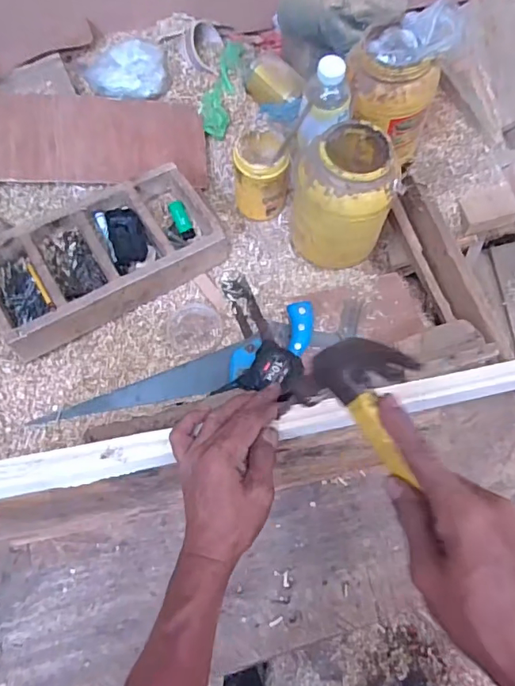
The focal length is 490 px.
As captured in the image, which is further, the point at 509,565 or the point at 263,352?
the point at 263,352

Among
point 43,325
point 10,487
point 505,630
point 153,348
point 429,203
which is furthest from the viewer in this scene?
point 429,203

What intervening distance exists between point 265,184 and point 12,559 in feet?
2.17

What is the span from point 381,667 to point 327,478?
79.6 cm

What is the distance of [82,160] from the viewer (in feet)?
2.82

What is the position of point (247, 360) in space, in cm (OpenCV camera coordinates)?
(-1.6, 2.8, 76.7)

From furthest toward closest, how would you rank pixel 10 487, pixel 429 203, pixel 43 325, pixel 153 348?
pixel 429 203 → pixel 153 348 → pixel 43 325 → pixel 10 487

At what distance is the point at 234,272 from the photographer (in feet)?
2.79

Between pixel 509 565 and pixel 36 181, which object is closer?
pixel 509 565

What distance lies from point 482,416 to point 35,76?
95.6 centimetres

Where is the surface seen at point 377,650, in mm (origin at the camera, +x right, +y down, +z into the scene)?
(292, 748, 1186)

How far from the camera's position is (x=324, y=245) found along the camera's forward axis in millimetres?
775

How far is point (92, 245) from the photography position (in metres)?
0.78

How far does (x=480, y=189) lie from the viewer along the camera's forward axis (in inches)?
35.53

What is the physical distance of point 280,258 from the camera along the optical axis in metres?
0.87

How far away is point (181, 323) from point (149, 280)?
91mm

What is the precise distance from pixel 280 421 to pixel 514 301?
0.86 metres

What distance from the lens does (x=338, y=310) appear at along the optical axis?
2.740ft

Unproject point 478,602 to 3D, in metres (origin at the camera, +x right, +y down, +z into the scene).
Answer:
(0.129, 0.152, 0.285)

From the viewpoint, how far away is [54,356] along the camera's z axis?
0.78 meters

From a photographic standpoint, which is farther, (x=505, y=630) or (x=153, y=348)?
(x=153, y=348)

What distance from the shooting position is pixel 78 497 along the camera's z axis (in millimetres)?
537

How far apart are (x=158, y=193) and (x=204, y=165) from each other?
0.12 metres
